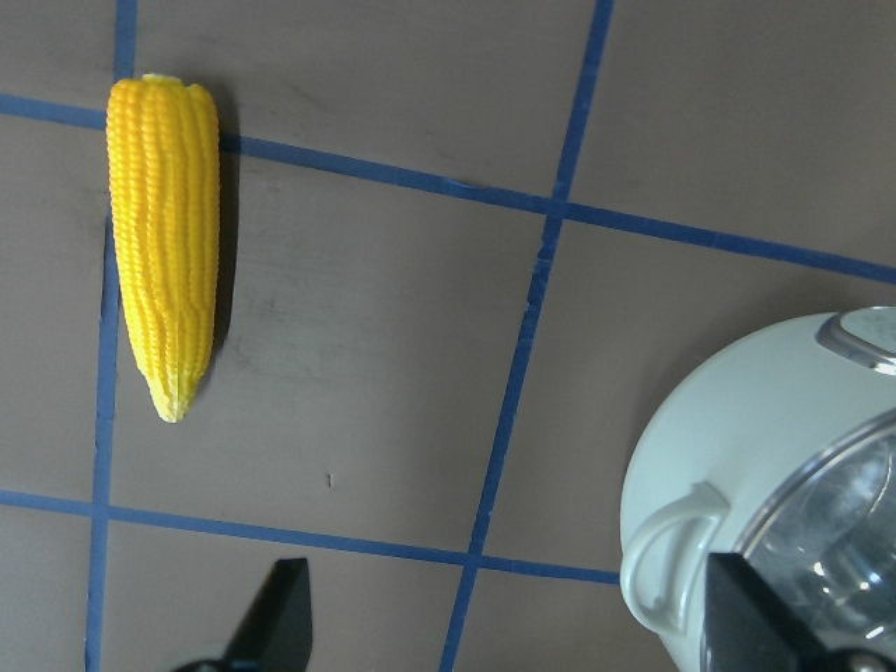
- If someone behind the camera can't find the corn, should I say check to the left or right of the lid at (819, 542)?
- Left
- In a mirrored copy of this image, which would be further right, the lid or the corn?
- The corn
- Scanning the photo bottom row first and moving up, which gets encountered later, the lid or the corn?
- The corn
